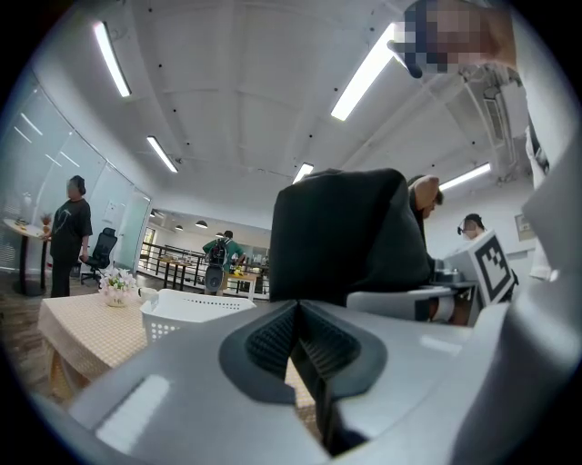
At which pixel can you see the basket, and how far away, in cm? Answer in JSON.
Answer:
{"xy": [190, 312], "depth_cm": 38.4}

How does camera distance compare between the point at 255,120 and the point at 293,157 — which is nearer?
the point at 255,120

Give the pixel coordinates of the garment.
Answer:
[350, 232]

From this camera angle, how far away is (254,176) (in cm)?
399.3

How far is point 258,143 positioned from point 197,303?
10.864 feet

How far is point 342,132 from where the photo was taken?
2.155m

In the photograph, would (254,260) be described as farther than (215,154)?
Yes

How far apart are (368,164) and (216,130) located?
3.443 meters

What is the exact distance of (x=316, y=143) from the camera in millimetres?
2563

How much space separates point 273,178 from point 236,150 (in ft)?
4.425

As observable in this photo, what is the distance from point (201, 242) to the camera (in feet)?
16.090

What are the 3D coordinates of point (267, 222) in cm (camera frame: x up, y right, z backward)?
(29.1, -76.8, -419.9)

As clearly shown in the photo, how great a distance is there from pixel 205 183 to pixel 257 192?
173.9cm

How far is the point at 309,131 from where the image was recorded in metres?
2.286

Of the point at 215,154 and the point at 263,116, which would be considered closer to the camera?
the point at 263,116

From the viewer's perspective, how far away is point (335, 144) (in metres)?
2.492

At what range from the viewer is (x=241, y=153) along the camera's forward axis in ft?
10.197

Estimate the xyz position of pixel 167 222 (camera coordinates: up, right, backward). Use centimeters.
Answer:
(39.3, -521.2, -456.8)

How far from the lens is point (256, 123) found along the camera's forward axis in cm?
225.0
